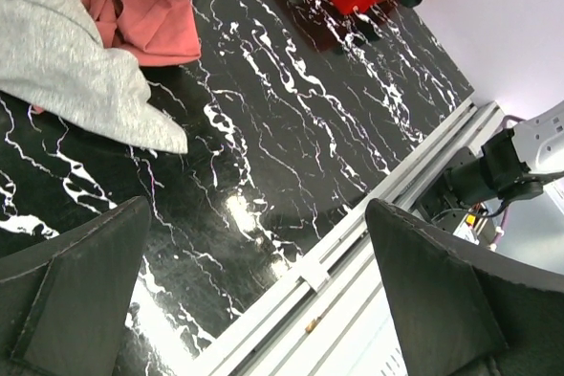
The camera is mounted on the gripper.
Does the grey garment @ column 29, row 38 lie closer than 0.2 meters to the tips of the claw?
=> no
